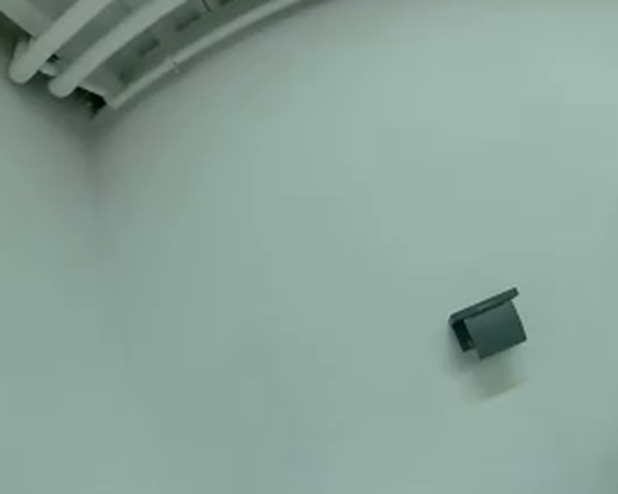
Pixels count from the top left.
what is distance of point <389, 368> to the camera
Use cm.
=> 89.2 cm
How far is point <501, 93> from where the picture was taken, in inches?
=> 42.7 in
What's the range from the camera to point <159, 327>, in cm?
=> 118.6 cm
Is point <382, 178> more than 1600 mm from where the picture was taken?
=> no
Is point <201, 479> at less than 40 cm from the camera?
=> no
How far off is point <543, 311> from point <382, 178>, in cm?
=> 62.7 cm
